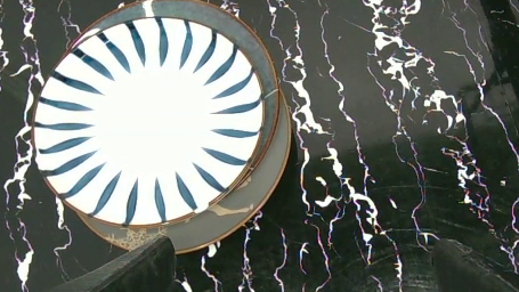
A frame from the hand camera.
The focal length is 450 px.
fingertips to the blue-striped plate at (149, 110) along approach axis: 226 millimeters
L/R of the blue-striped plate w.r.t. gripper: left
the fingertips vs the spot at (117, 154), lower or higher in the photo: lower
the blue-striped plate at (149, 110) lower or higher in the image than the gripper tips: higher
